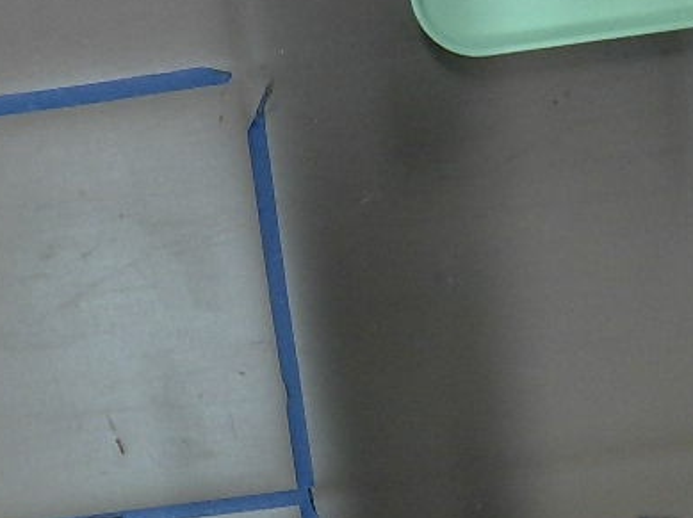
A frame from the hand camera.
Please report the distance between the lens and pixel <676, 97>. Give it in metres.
0.440 metres
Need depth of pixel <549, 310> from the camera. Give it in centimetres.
46.0 centimetres
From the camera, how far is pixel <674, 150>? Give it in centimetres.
44.5 centimetres
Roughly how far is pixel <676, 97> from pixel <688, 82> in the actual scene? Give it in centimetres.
0.9 centimetres
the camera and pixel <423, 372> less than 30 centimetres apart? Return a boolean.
False
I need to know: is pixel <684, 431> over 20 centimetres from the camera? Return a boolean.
True
